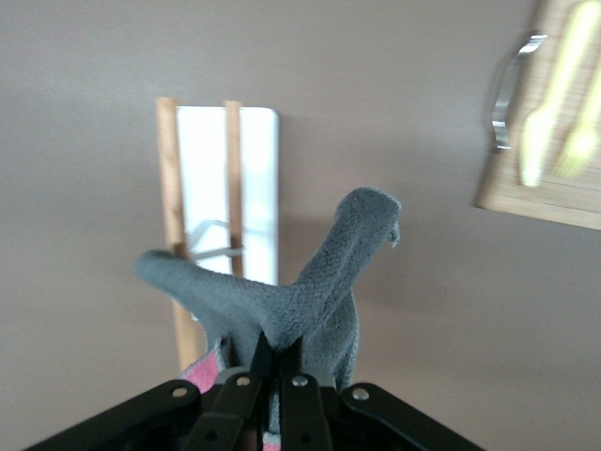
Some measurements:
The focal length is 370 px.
Operator: Checking: how far is the spot at (397, 85) from my camera right now?
Robot: Roughly 37.0 cm.
Operator: Which of these two is further from the camera: the cloth @ (310, 291), the spot at (285, 48)?
Robot: The spot at (285, 48).
Operator: distance camera the spot at (380, 50)
Robot: Roughly 36.0 cm.
Operator: is the spot at (31, 92) further away than 20 cm from cam
Robot: Yep.
Operator: How far away from the viewer does the spot at (198, 169) sit?
Robot: Roughly 38.4 cm.
Operator: Is the spot at (213, 391) or the spot at (527, 169) the nearer one?
Robot: The spot at (213, 391).
Operator: How far off is the cloth @ (310, 291) from the spot at (527, 169)?
Robot: Roughly 33.3 cm.
